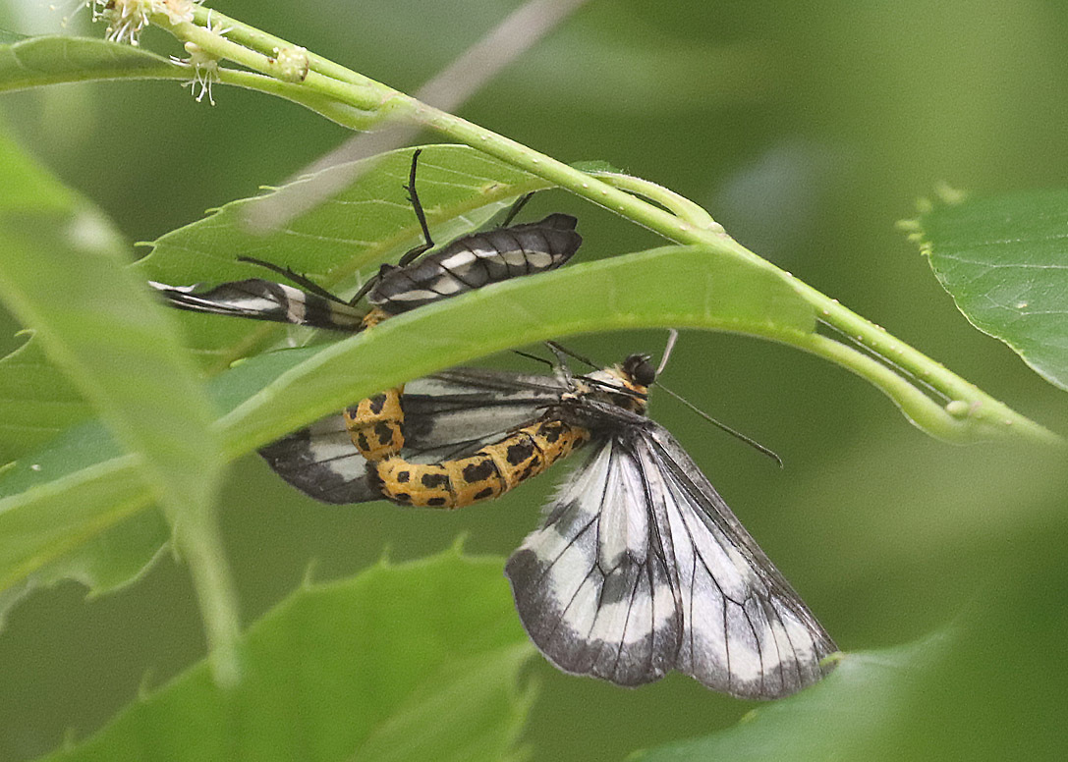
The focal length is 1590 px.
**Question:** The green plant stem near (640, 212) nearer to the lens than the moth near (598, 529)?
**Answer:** yes

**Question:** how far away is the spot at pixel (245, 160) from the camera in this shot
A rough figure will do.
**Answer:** roughly 9 inches

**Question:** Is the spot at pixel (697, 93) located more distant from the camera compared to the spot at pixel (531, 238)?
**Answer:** yes

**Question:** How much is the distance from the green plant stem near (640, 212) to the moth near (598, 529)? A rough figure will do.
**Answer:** roughly 2 inches

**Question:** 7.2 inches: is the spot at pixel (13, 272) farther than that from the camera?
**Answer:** no

